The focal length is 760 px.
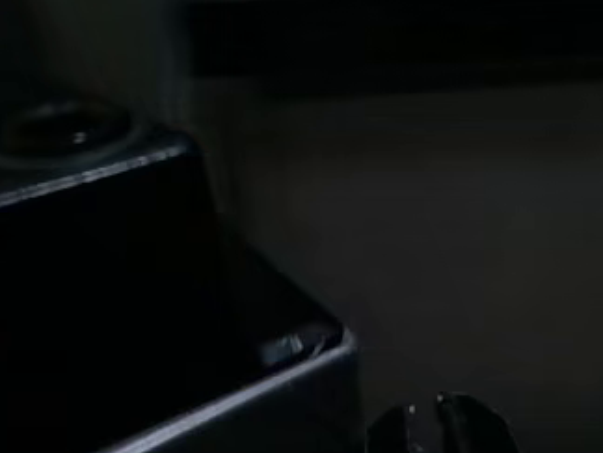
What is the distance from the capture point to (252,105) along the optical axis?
408mm

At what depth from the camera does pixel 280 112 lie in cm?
41.0

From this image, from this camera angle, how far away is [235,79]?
40.4cm

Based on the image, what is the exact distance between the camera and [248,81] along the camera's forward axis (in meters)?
0.404

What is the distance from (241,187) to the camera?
42.7 centimetres

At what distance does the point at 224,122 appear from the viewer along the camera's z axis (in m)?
0.412

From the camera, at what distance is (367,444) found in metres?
0.087
